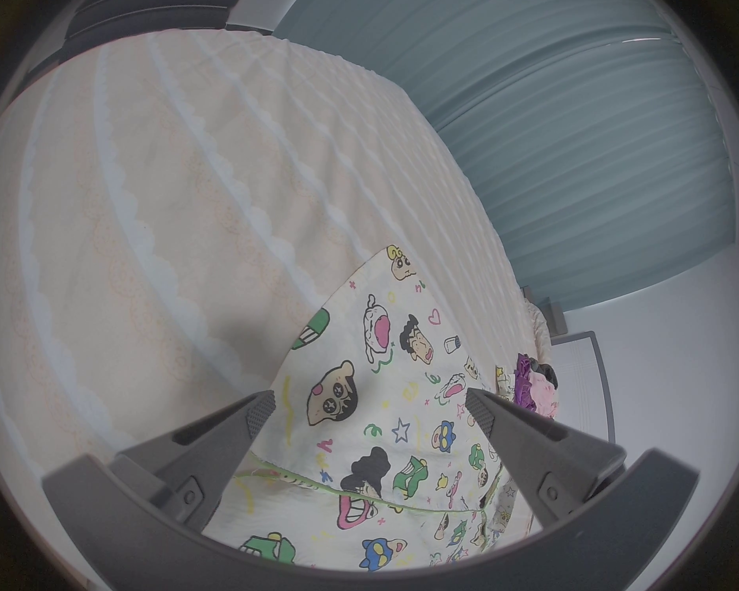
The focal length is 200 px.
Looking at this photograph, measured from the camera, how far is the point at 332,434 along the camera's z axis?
4.77 inches

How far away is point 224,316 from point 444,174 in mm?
693

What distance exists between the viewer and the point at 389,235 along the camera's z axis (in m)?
0.247

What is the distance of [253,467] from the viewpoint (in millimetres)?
86

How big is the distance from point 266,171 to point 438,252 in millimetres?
284

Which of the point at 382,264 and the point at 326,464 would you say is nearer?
the point at 326,464

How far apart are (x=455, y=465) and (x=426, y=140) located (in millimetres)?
847

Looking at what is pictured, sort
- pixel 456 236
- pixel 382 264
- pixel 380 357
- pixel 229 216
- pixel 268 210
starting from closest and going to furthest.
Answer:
pixel 229 216, pixel 268 210, pixel 380 357, pixel 382 264, pixel 456 236

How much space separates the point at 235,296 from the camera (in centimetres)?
11.4

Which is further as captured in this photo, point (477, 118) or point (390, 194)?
point (477, 118)

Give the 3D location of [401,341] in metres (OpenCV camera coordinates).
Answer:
(0.033, 0.047, 0.205)

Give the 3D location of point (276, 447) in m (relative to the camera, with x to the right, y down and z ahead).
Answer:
(-0.056, 0.091, 0.098)

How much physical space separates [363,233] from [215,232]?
0.470ft

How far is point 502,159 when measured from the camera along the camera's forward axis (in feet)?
3.161

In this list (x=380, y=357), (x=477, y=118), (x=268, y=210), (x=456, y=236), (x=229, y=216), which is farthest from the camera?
(x=477, y=118)

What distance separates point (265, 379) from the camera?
113mm

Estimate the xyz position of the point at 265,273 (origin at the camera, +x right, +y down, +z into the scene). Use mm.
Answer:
(-72, -15, 132)

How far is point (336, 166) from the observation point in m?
0.216

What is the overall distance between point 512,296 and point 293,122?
0.964 metres

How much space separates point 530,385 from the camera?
489 mm

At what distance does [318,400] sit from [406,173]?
392 millimetres

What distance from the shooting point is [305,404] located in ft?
0.384

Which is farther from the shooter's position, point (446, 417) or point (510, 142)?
point (510, 142)
